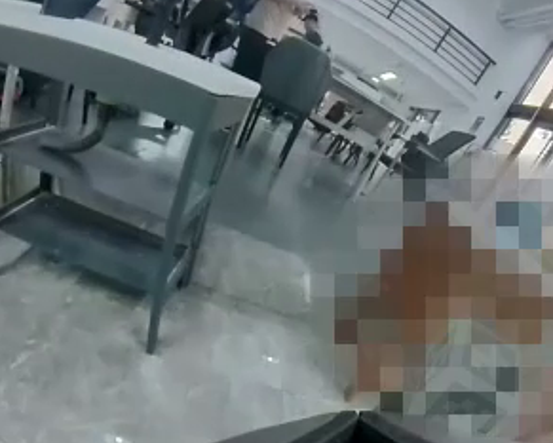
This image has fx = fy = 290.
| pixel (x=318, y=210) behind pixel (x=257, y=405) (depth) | 840 mm |
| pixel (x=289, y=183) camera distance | 1835 mm |
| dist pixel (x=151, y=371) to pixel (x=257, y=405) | 336 mm |
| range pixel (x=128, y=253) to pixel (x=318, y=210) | 1013 mm |
